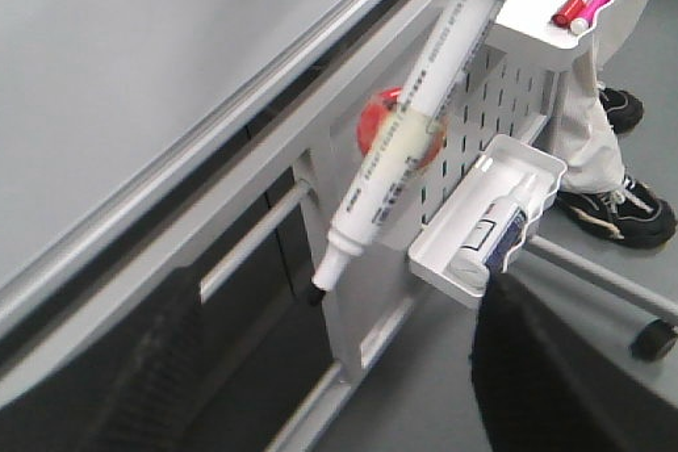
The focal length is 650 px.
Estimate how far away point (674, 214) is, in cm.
124.5
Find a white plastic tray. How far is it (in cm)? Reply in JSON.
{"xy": [517, 158], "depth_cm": 72.2}
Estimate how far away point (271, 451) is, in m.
0.568
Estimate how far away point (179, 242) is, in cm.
31.3
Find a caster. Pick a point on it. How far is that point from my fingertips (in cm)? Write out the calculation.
Where the fingertips would meet: pixel (338, 315), depth ≈ 11.6 cm
Caster: pixel (657, 338), depth ≈ 102.6 cm
Ahead = object depth − fingertip depth = 102.6 − 11.6 = 91.0 cm
Right of the fingertips ≈ 49.7 cm
Down from the fingertips ≈ 29.2 cm
Total distance = √(ahead² + right² + down²) = √(91.0² + 49.7² + 29.2²) = 107.7 cm
